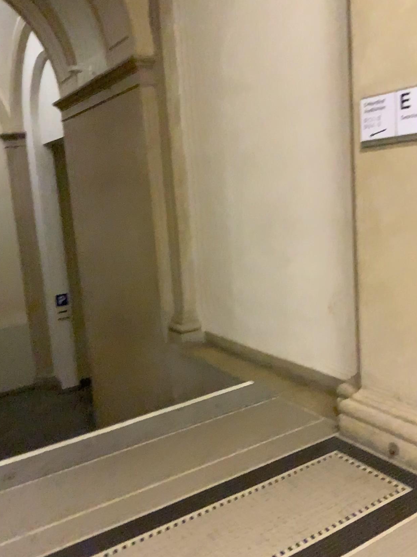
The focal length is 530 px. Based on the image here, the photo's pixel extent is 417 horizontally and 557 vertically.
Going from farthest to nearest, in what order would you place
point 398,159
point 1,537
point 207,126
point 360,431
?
point 207,126, point 360,431, point 398,159, point 1,537

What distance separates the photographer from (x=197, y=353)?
4.76 meters

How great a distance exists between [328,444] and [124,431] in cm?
120

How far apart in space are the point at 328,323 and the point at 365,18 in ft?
6.02

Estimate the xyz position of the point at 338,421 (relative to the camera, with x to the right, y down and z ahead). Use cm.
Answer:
(74, 81, 307)

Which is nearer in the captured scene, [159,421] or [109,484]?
[109,484]

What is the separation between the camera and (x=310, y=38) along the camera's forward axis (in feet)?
10.9

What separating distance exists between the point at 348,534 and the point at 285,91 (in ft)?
8.78

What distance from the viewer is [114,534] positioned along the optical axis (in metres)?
2.28

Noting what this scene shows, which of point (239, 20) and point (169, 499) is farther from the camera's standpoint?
point (239, 20)

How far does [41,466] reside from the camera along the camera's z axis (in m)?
2.91

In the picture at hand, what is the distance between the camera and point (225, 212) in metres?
4.42

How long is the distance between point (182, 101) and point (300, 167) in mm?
1614

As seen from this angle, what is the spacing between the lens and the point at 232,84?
4.05 metres

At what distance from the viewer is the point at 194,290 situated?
4.89m

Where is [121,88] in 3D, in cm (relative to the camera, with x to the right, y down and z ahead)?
(-78, -170, 477)

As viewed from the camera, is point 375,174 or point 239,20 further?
point 239,20

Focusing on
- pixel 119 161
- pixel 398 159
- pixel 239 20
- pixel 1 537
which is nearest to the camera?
pixel 1 537

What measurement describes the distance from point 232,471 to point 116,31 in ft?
12.7

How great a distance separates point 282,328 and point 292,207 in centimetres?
91

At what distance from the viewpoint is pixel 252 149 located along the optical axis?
157 inches

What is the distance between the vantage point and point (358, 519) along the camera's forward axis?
2290 millimetres

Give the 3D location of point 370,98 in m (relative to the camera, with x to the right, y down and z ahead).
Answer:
(0.80, -0.88, 2.61)
